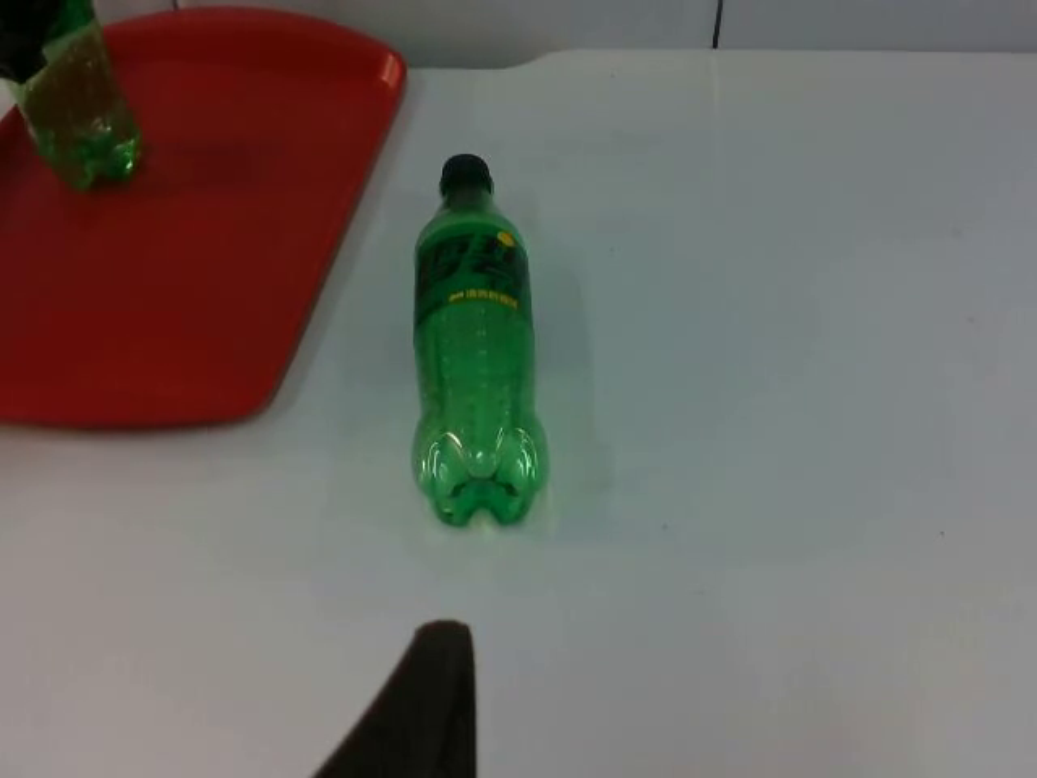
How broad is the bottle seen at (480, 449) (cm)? 5.9 cm.
